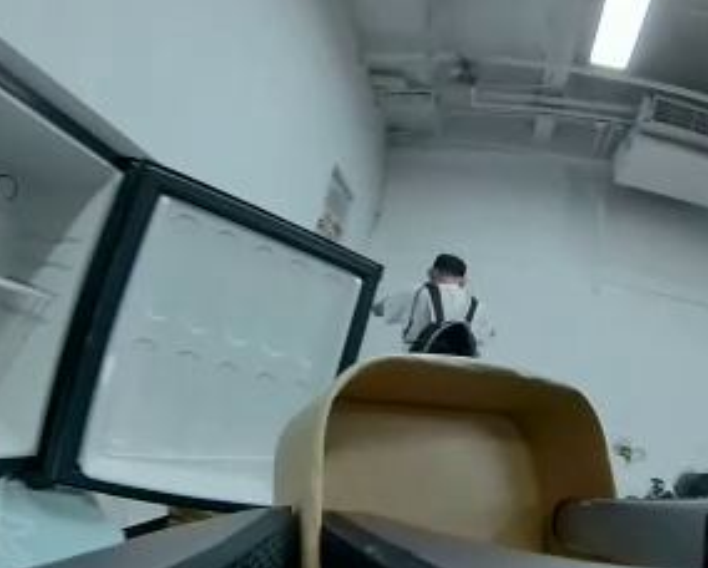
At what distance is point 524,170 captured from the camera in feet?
9.44

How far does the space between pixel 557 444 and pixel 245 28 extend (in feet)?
5.14

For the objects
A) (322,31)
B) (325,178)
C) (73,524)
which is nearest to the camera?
(73,524)

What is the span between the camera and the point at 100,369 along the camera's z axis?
40.6 centimetres

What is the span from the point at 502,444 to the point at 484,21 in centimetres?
245.1

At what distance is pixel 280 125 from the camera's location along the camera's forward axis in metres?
1.60

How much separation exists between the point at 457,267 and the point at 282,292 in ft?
5.09

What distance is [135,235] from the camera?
44.2cm

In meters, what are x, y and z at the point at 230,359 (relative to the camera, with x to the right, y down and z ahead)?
(-0.175, 0.108, 0.508)

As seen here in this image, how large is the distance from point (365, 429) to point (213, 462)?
0.44 m

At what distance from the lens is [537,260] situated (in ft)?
8.78

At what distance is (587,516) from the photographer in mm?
147

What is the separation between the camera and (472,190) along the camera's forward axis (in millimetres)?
2959

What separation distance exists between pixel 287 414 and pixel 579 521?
459mm

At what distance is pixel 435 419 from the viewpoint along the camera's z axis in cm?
15.8

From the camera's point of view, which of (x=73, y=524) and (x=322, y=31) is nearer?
(x=73, y=524)

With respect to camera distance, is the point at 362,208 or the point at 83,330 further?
the point at 362,208

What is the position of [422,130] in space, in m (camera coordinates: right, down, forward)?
(0.577, -1.269, 3.030)

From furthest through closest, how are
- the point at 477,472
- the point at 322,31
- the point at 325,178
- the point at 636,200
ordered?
the point at 636,200, the point at 325,178, the point at 322,31, the point at 477,472

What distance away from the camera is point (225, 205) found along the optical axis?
0.51 m

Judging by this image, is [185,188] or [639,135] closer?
[185,188]

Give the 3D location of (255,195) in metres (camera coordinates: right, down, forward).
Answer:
(-0.410, -0.379, 1.538)

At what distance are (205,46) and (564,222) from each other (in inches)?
103.33
